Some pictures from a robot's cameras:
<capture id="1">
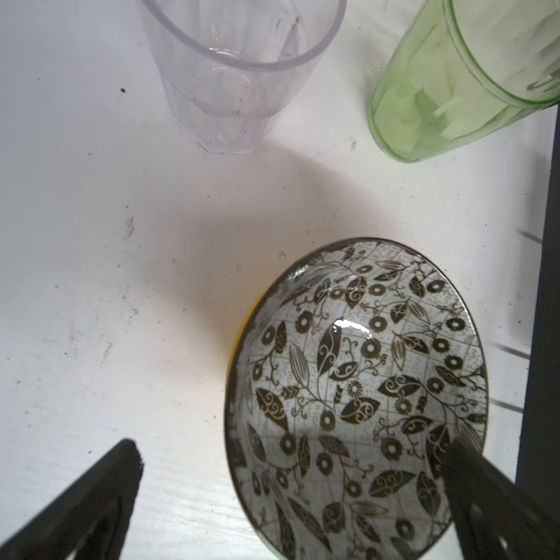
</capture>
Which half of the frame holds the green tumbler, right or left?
Right.
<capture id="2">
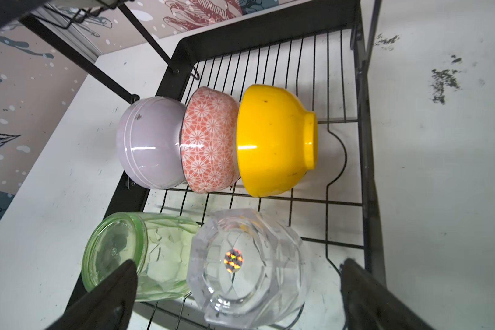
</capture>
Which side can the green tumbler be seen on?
Left.
